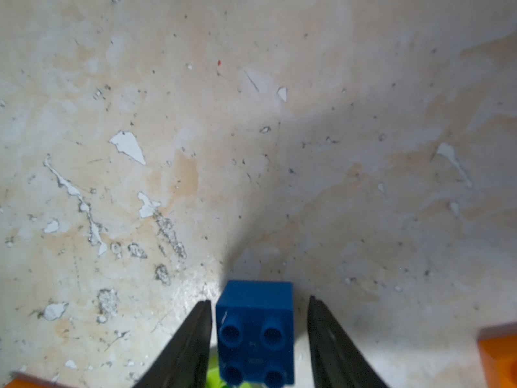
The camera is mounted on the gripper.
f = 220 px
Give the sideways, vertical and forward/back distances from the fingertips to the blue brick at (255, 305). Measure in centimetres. right by 0.1, up by 1.3, back by 0.6
